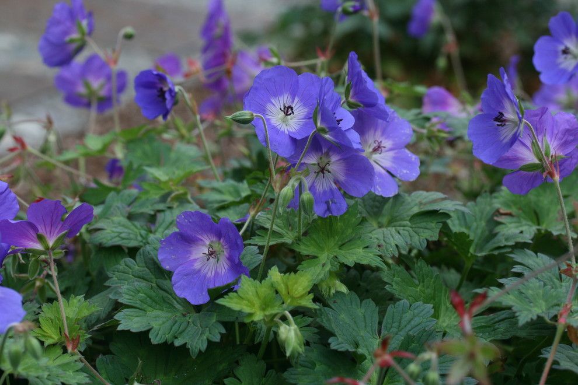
### Depth of the open blossom facing camera at (495,121) from the viewer?
531 millimeters

### Is the surface at (546,200) or the unopened flower bud at (291,339) the nearer one?
the unopened flower bud at (291,339)

### I need to know: is the flower stem at (268,237) over 1000 millimeters from the camera? Yes or no?
no

### Checking: how far is the surface at (324,248) from my camera right now?
527 millimeters

### Tell me the distance between the flower stem at (268,237) and the surface at (546,200).
213 millimeters

### What's the z-distance of the surface at (546,49) from the camera?
688 millimeters

### Estimate depth: the surface at (327,167).
534 millimeters

